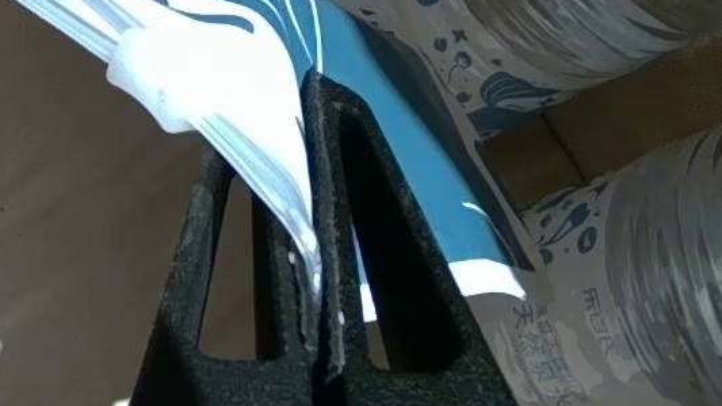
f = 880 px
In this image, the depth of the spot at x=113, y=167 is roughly 9 inches.
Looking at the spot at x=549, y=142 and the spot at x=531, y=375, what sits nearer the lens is the spot at x=531, y=375.
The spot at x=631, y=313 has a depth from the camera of 8 inches.
